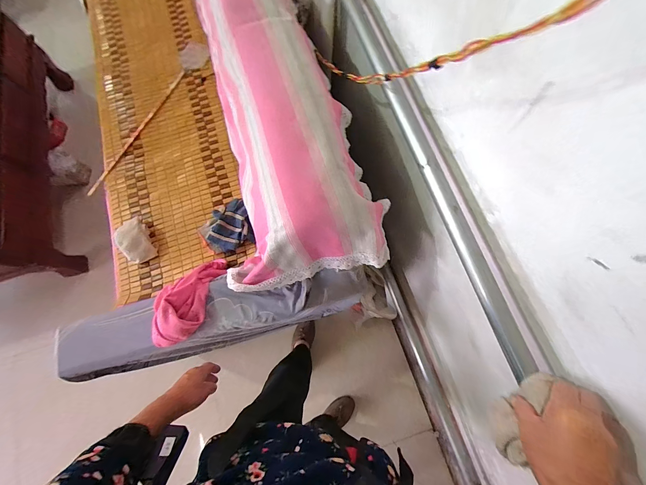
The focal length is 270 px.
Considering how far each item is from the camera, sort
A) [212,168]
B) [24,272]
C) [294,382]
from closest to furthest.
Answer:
[294,382], [212,168], [24,272]

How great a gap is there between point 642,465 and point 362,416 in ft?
3.017

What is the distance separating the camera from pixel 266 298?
649 millimetres

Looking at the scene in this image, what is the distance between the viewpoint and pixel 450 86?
41.7cm

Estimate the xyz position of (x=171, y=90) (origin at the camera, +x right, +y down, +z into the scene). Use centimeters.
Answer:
(-60.4, -60.7, 108.3)

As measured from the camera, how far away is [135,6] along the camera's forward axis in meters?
1.193

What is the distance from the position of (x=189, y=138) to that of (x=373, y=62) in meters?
0.768

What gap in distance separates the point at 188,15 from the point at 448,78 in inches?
52.63

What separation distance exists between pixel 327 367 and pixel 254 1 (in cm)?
121.8

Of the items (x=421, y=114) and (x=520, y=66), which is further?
(x=421, y=114)

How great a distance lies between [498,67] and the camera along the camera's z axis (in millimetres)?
326

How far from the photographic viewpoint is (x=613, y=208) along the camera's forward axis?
253 mm

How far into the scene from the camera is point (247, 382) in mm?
1085

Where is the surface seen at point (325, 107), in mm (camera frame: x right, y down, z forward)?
(5, -260, 524)

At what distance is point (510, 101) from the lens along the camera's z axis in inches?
12.76

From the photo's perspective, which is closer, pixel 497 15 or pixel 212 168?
pixel 497 15

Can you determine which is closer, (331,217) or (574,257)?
(574,257)

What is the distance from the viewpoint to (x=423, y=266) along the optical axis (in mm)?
750

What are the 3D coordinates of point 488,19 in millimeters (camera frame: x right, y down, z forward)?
(198, -265, 324)

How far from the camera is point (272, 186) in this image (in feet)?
1.719

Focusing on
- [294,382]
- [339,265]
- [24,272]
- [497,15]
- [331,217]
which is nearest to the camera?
[497,15]

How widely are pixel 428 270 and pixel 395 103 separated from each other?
0.427 m

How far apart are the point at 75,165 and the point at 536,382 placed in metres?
2.009
